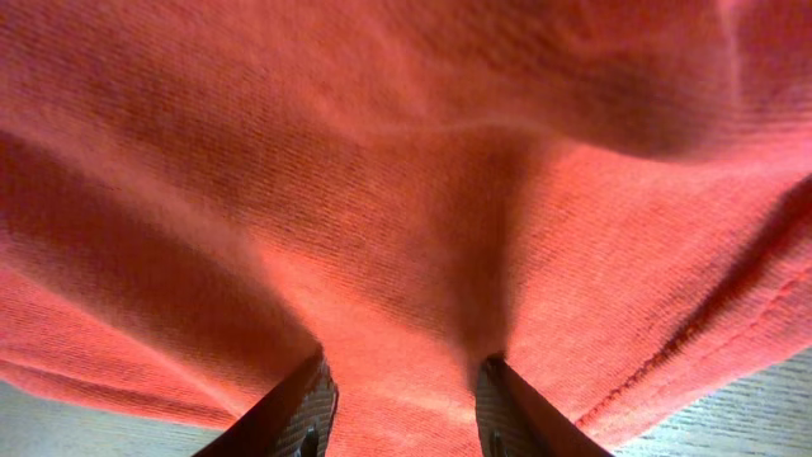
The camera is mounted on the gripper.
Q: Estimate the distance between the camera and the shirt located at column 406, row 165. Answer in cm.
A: In camera coordinates, the shirt located at column 406, row 165 has a depth of 6.8 cm.
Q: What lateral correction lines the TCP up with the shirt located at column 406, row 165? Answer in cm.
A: The horizontal offset in the image from the tool tip to the shirt located at column 406, row 165 is 0.1 cm right.
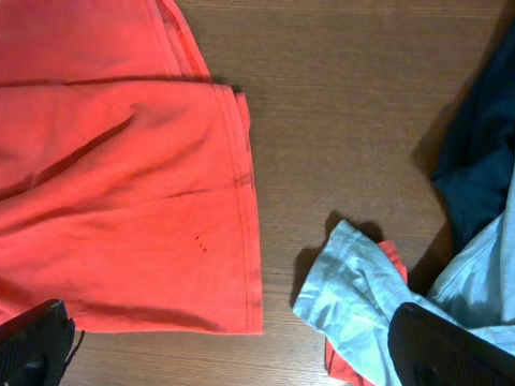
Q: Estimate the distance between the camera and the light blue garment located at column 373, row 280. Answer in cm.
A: In camera coordinates, the light blue garment located at column 373, row 280 has a depth of 30.0 cm.
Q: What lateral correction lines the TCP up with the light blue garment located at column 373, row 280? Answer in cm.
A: The horizontal offset in the image from the tool tip to the light blue garment located at column 373, row 280 is 12.4 cm right.
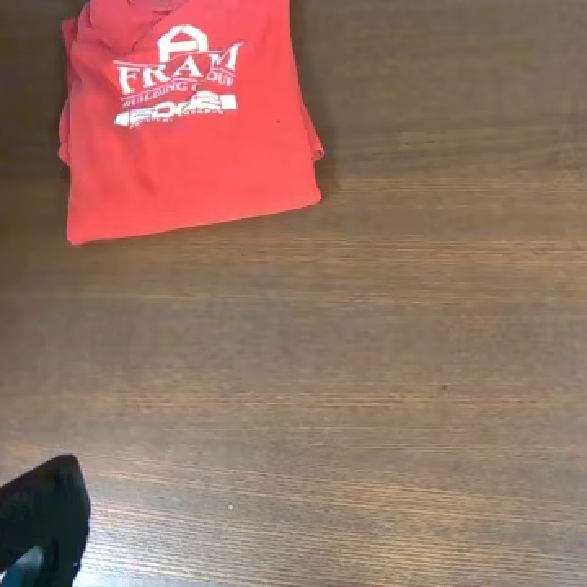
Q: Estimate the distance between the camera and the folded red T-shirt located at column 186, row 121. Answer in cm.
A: In camera coordinates, the folded red T-shirt located at column 186, row 121 has a depth of 38.1 cm.
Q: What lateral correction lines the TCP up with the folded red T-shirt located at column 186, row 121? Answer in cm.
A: The horizontal offset in the image from the tool tip to the folded red T-shirt located at column 186, row 121 is 11.6 cm left.
